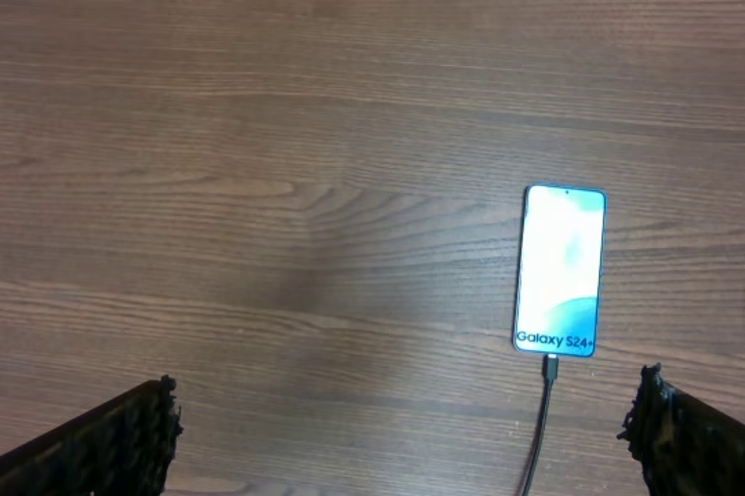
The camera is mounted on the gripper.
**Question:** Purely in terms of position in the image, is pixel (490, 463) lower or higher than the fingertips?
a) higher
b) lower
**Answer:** b) lower

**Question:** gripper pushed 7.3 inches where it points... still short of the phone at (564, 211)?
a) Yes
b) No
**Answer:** a) Yes

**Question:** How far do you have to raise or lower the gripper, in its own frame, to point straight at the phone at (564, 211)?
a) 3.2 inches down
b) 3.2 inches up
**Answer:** a) 3.2 inches down

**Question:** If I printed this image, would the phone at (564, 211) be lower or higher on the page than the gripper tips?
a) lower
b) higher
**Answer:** b) higher

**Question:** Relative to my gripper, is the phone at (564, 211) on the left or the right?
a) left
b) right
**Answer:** b) right

